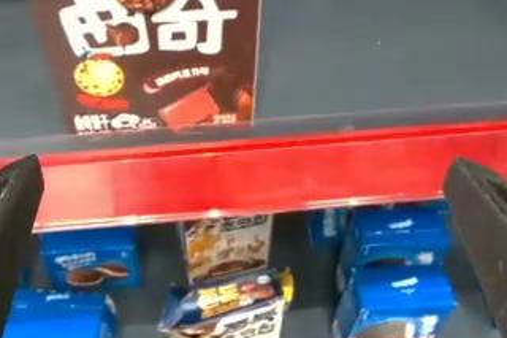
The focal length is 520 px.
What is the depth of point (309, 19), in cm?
31.3
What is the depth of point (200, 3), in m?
0.206
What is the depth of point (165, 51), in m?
0.221
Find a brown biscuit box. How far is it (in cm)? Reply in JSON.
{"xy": [148, 15], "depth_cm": 20.8}
